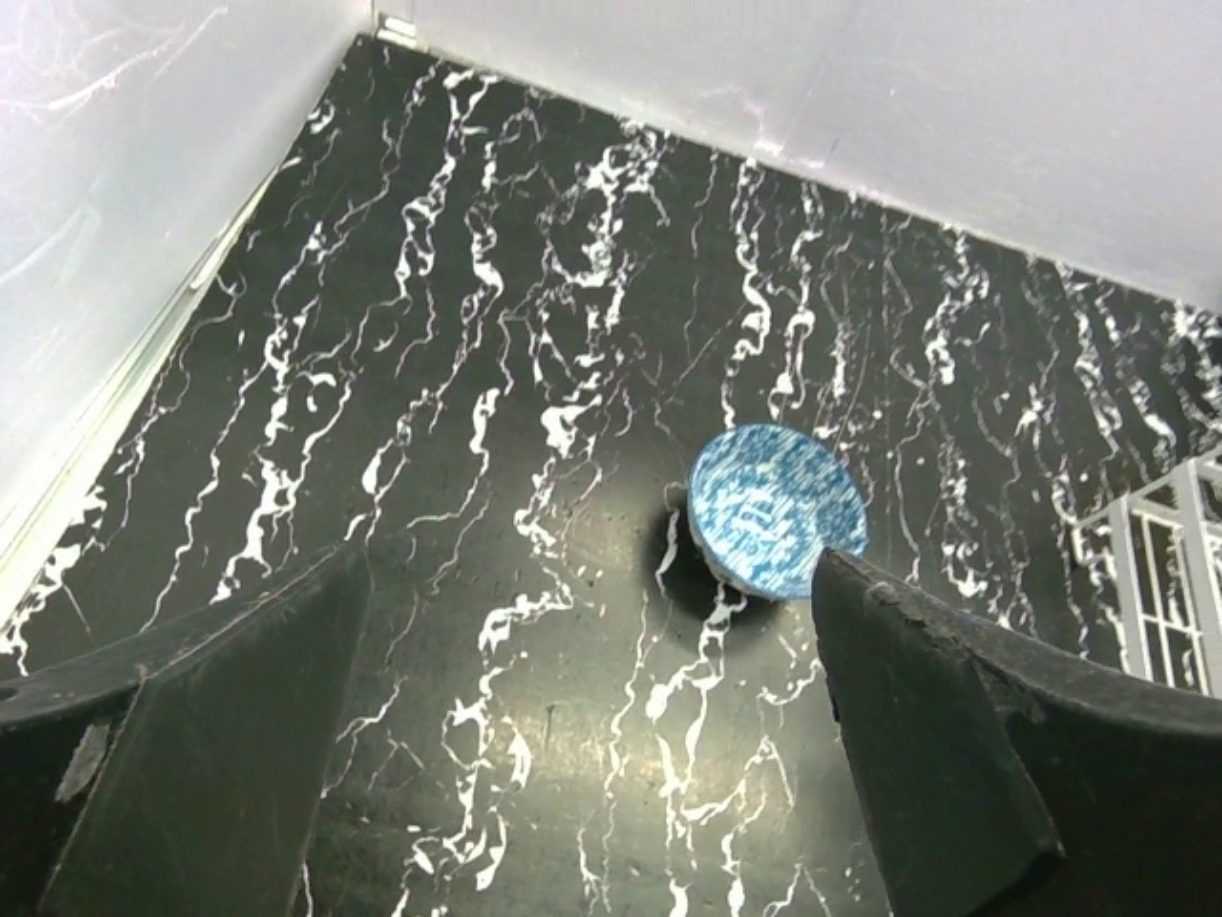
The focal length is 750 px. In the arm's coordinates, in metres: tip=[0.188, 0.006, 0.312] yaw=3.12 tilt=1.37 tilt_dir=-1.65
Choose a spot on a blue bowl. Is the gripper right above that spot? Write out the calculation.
Blue bowl: at (774, 501)
Going straight down, the gripper lands at: (463, 753)
Gap right in the picture ≈ 0.195 m
Gap up in the picture ≈ 0.166 m
Picture right, in the arm's axes = (cos(yaw), sin(yaw)) = (cos(3.12), sin(3.12)) = (-1.000, 0.022)
Picture up, in the arm's axes = (-sin(yaw), cos(yaw)) = (-0.022, -1.000)
Move = gap right * picture right + gap up * picture up = 0.195 * (-1.000, 0.022) + 0.166 * (-0.022, -1.000) = (-0.199, -0.162) m
Goal = tip + move = (0.188, 0.006) + (-0.199, -0.162) = (-0.011, -0.156) m
Distance to move = sqrt((-0.199)^2 + (-0.162)^2) = 0.257 m
Lined up (within 0.02 m)? 0.257 >= 0.02, so no
